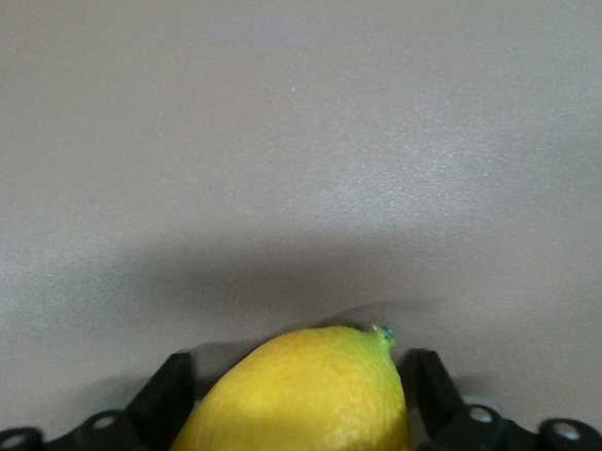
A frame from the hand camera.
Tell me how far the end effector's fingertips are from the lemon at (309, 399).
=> 2.2in
